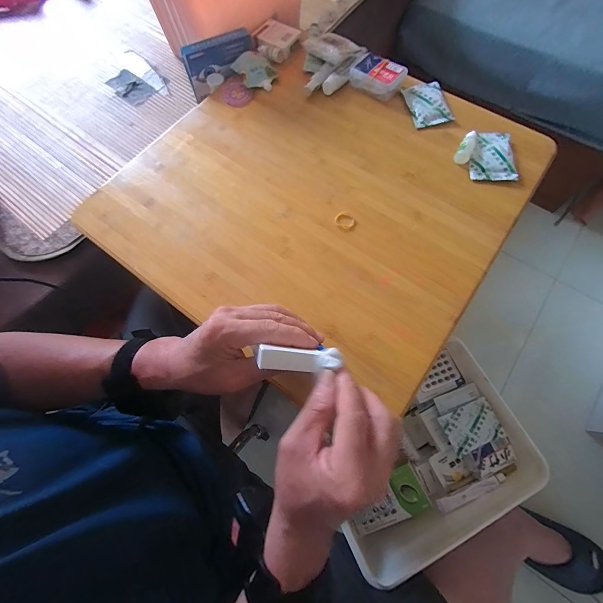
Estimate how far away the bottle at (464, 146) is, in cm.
46.2
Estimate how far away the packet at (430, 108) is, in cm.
50.4
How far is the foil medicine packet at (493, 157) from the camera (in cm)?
46.0
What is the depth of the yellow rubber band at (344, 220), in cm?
43.1
